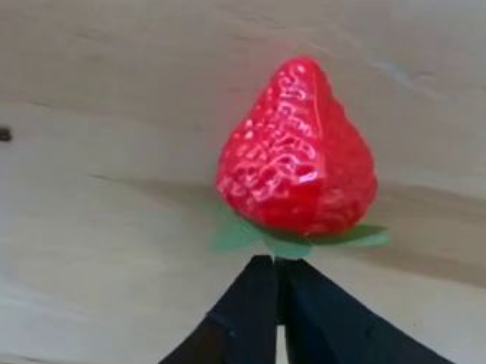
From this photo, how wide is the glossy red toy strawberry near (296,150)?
3.2 centimetres
